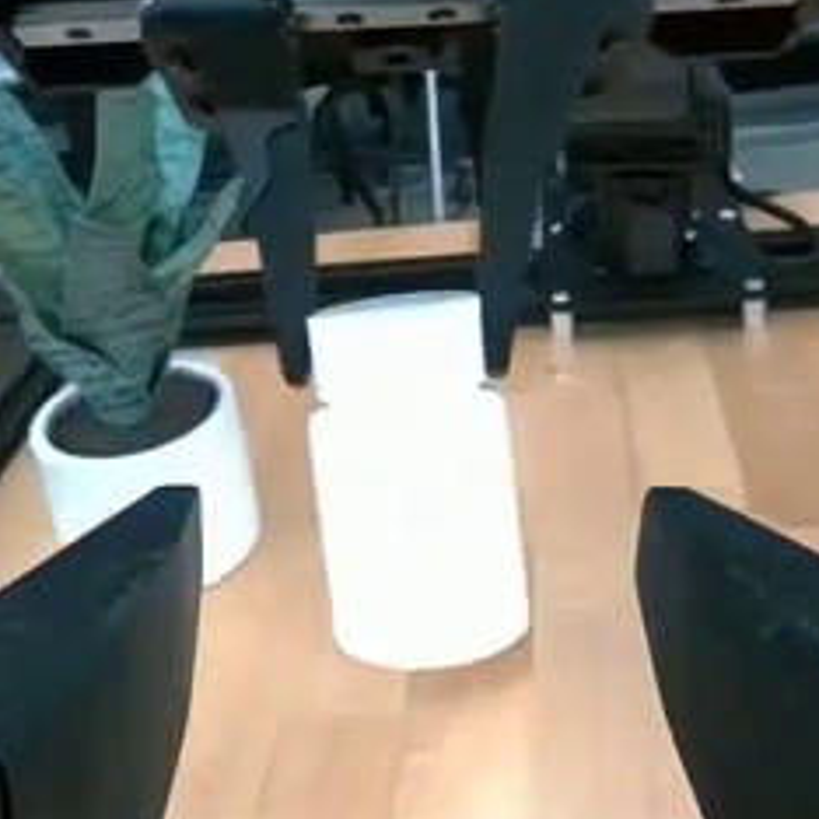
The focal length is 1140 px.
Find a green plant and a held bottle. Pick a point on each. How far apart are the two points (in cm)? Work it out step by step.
Green plant: at (96, 264), depth ≈ 43.1 cm
Held bottle: at (414, 526), depth ≈ 21.9 cm
Offset in the image plane ≈ 11.7 cm
Depth offset = 43.1 - 21.9 = 21.2 cm
Straight-line distance = √(offset in the image plane² + depth offset²) = √(11.7² + 21.2²) = 24.2 cm
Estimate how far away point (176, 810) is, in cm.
39.3
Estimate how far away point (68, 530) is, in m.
0.500
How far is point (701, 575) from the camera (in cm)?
8.9
